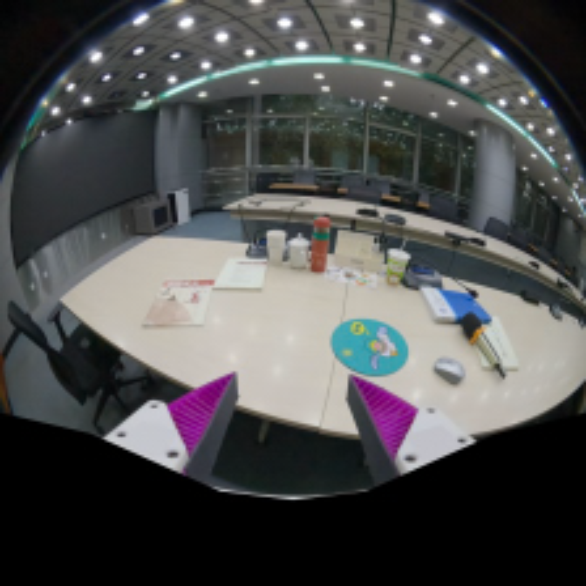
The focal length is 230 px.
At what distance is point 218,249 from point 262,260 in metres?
0.291

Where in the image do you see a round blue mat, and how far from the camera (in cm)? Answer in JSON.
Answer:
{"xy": [370, 344], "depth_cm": 58.6}

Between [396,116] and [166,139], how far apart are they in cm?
528.4

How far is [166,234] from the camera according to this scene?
12.513 feet

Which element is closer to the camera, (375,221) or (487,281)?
(375,221)

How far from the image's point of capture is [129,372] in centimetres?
125.8

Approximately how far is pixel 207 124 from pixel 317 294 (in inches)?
238.82

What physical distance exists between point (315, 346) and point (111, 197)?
175.69 inches

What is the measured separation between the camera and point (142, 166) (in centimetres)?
332.2

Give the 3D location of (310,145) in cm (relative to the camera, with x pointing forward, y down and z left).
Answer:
(460.8, -348.2, -39.2)

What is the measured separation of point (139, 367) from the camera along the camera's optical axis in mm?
1319

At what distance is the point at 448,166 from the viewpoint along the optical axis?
4.027 meters

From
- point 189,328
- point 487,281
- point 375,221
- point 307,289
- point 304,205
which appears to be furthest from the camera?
point 487,281

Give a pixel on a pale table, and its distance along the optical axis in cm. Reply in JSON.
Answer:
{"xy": [262, 354], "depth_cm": 55.2}

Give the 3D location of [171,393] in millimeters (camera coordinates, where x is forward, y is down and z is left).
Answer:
(1201, 646, 777)

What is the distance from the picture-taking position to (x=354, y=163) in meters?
4.653

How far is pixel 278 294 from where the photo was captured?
78.5 cm

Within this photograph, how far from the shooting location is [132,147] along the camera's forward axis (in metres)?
2.837

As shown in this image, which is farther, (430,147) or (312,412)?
(430,147)

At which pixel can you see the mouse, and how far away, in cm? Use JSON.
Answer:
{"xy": [448, 370], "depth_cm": 45.8}
